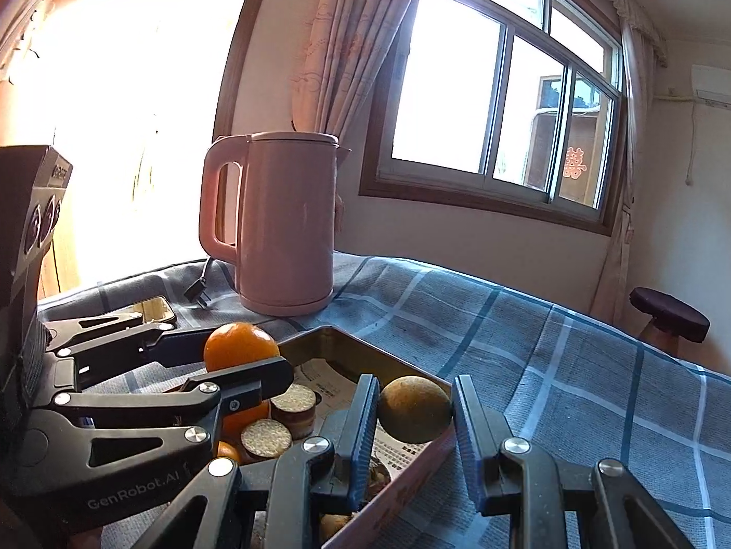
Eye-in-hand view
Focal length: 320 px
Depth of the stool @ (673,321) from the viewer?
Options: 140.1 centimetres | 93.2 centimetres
140.1 centimetres
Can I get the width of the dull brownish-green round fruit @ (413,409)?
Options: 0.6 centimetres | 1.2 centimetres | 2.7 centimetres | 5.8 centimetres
2.7 centimetres
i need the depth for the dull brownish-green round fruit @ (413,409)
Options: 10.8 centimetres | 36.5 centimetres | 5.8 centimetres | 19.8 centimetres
10.8 centimetres
